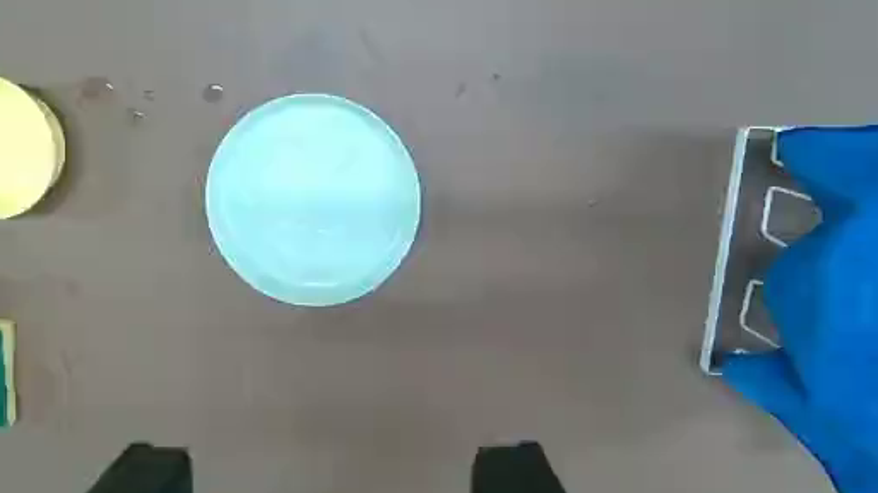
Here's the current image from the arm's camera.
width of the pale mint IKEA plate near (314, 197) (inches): 7.2
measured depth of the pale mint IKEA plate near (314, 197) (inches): 22.9
